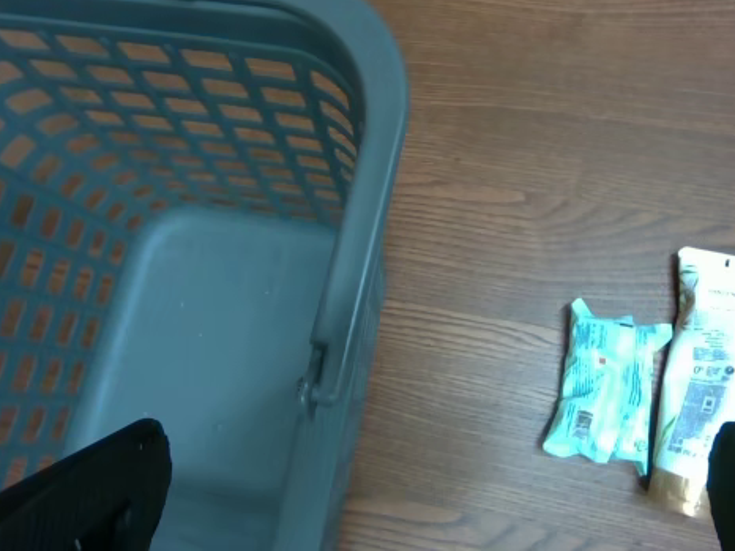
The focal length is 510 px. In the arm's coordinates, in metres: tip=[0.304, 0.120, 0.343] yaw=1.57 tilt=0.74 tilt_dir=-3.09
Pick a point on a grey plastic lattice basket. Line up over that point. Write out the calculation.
Grey plastic lattice basket: pixel (166, 119)
Where the gripper would land: (448, 423)
Offset right in the picture ≈ -0.176 m
Offset up in the picture ≈ 0.182 m
Picture right, in the arm's axes = (cos(yaw), sin(yaw)) = (cos(1.57), sin(1.57)) = (0.001, 1.000)
Picture up, in the arm's axes = (-sin(yaw), cos(yaw)) = (-1.000, 0.001)
Move = offset right · picture right + offset up · picture up = -0.176 · (0.001, 1.000) + 0.182 · (-1.000, 0.001) = (-0.182, -0.176) m
Target = tip + move = (0.304, 0.120) + (-0.182, -0.176) = (0.122, -0.056) m
Distance to move = √((-0.182)² + (-0.176)²) = 0.253 m
Lined up before the move (within 0.02 m)? 0.253 ≥ 0.02, so no
